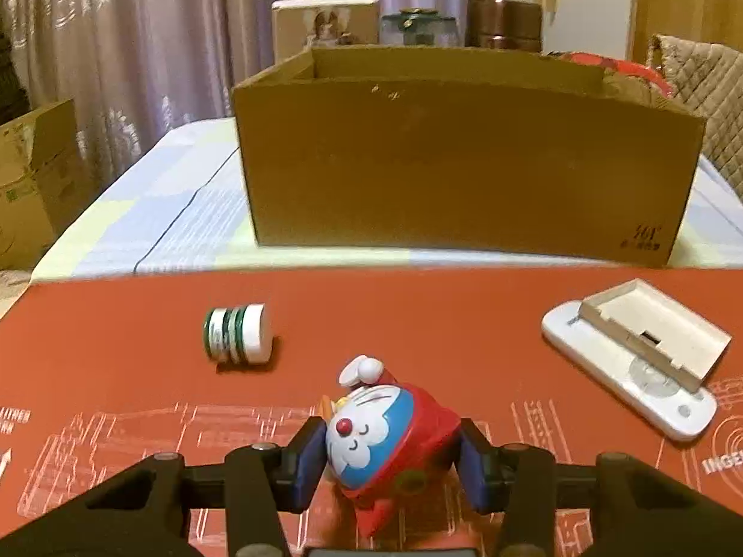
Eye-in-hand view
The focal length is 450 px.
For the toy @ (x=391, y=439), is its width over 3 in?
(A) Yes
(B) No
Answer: B
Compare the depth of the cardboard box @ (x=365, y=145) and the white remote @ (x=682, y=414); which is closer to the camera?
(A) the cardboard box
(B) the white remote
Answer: B
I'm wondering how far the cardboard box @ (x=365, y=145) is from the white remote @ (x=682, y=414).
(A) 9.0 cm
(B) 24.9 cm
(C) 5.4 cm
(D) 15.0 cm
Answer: B
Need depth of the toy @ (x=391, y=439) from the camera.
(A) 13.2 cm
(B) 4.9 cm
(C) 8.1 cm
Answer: A
